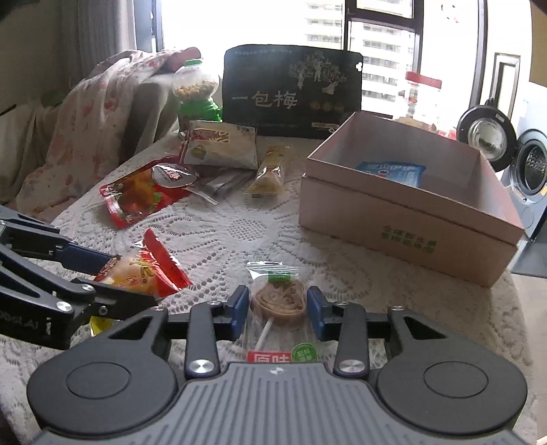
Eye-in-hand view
The wrapped round lollipop at (277,298) — depth in centimeters? Just the number.
=> 14.1
The blue packet at (390,171) is how far from the camera in centimeters? Just the number.
=> 27.1
please estimate depth for the open pink box at (393,223)
Use centimeters. Just the number.
=> 18.4
Is pixel (157,319) at a shallower depth than pixel (146,63)? Reply YES or NO.
=> YES
Is pixel (271,32) set back farther from the camera than pixel (237,357)? Reply YES or NO.
=> YES
What's the camera's distance to pixel (164,148) in centimeters? Just the number.
=> 38.5
